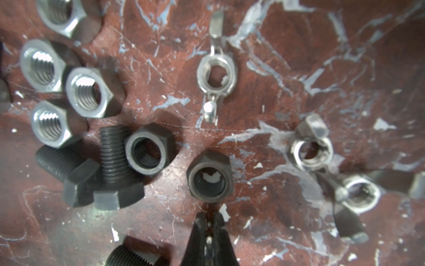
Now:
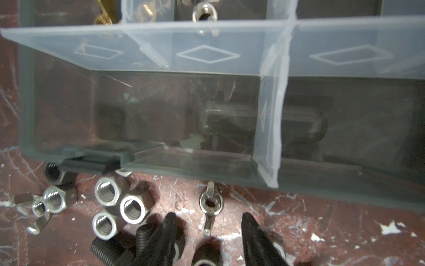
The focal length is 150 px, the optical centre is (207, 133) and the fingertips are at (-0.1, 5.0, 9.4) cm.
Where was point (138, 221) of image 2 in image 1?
[98, 113]
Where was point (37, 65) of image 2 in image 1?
out of view
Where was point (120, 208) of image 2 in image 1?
[67, 95]
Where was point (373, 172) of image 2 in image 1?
out of view
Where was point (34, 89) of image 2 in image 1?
out of view
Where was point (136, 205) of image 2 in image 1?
[94, 88]
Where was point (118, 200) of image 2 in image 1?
[62, 80]
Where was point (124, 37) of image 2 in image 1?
out of view
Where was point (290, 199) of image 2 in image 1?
[351, 62]
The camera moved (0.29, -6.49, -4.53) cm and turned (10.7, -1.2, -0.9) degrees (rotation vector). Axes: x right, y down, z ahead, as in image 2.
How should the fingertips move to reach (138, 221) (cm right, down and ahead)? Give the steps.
In image 1: (98, 113)
Lens distortion: small, but non-square pixels can throw off triangulation
Depth by eye ≈ 12.5 cm
Right of the camera ≈ -5.7 cm
Down from the camera ≈ 6.8 cm
Offset = (right, down, depth) - fingertips = (-5.7, 6.8, 12.5) - (-0.1, 5.0, 9.4) = (-5.6, 1.8, 3.1) cm
Between the fingers? no
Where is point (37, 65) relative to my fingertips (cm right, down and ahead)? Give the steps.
In image 1: out of view, so can't triangulate
Depth by eye ≈ 9.4 cm
Right of the camera ≈ -10.7 cm
Down from the camera ≈ -4.0 cm
Offset = (right, down, depth) - fingertips = (-10.7, -4.0, 9.4) - (-0.1, 5.0, 9.4) = (-10.6, -9.0, 0.0) cm
Between the fingers? no
